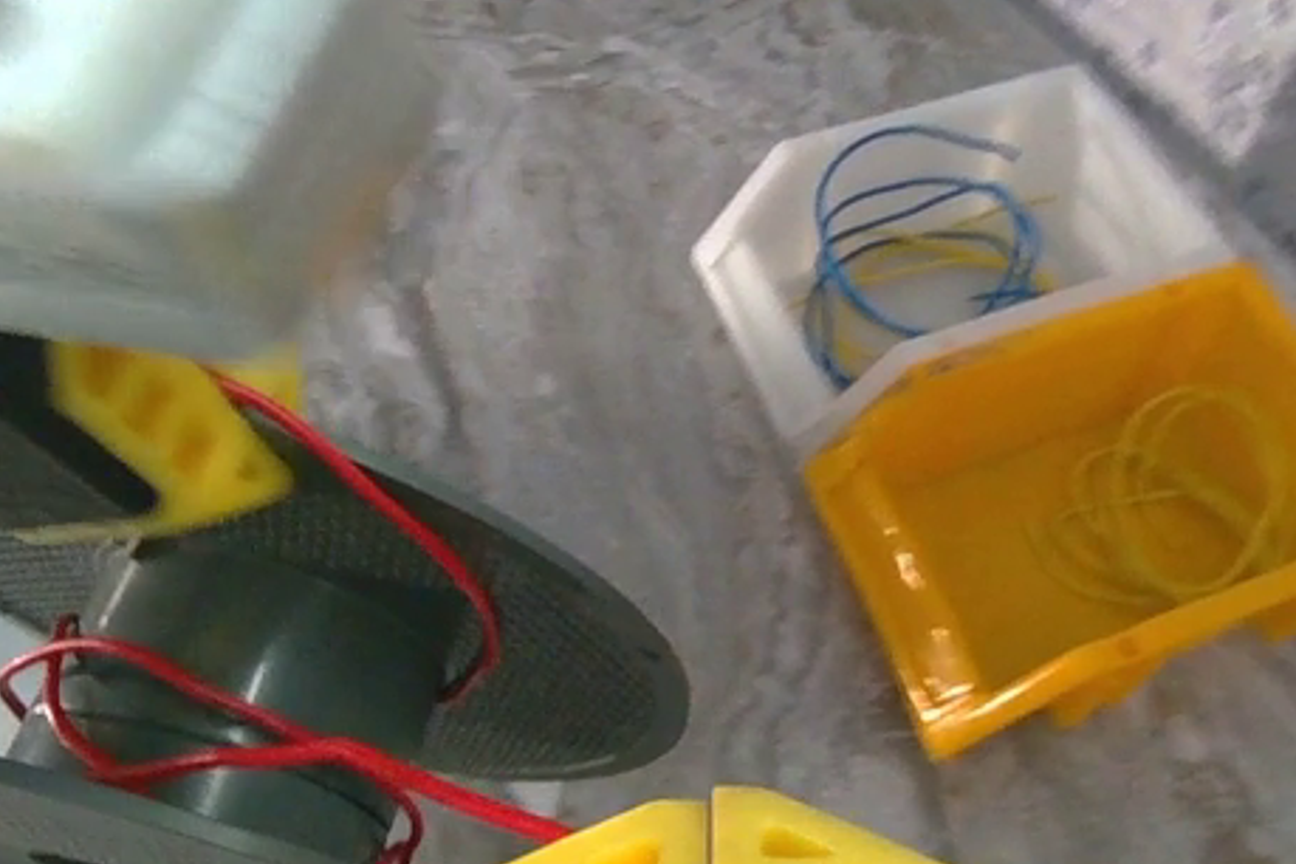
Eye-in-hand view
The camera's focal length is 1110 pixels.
Now find how far the white bin at 746,317 is from the dark grey spool at 252,645.
Answer: Around 11.3 in.
The white bin at 746,317 length?
Answer: Around 7.5 in.
Need the farther of the dark grey spool at 252,645 and the white bin at 746,317 from the camera.
Answer: The white bin.
